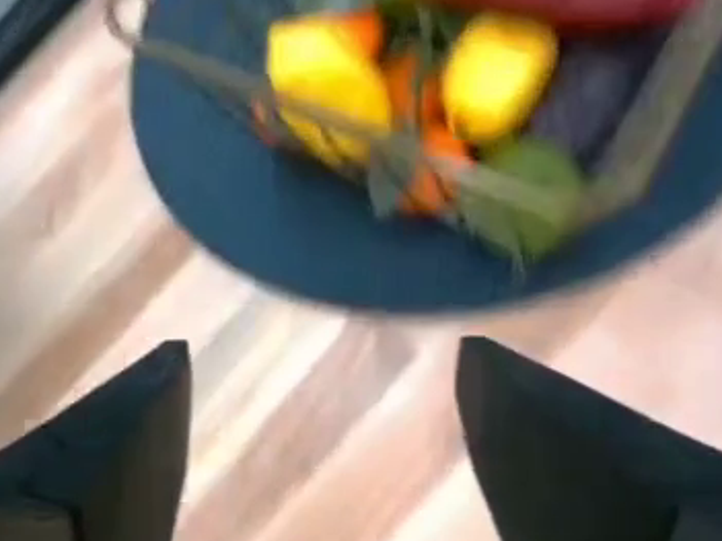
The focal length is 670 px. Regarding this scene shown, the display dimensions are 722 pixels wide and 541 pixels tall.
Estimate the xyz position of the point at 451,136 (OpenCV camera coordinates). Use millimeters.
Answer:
(40, -62, 314)

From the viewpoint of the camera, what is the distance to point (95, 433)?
0.069 meters

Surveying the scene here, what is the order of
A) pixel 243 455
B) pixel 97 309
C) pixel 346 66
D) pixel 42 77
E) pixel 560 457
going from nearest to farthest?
pixel 560 457 → pixel 346 66 → pixel 243 455 → pixel 97 309 → pixel 42 77

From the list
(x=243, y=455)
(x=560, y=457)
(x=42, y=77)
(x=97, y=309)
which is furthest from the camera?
(x=42, y=77)

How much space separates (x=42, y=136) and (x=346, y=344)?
0.866ft

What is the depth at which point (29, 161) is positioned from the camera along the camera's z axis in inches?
16.59

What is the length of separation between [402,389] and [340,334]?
4.0cm

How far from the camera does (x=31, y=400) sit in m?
0.358

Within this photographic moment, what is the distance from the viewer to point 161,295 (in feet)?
1.186

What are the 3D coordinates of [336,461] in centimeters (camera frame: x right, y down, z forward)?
(-1.3, 8.8, 31.0)

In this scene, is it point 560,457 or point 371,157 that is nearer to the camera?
point 560,457

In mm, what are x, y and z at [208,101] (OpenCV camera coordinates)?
(-94, -103, 397)

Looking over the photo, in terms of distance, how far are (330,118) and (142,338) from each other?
0.161 m

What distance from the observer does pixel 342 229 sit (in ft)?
1.141

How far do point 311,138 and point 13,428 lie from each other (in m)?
0.234

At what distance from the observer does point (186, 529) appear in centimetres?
31.4

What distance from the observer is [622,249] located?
31.3cm

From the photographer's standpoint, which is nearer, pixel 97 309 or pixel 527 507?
pixel 527 507

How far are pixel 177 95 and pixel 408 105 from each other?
0.168 m

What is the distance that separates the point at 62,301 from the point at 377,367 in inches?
7.66

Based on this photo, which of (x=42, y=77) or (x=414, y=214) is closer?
(x=414, y=214)

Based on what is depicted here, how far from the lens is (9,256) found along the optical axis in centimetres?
39.8

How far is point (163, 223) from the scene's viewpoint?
0.378 metres
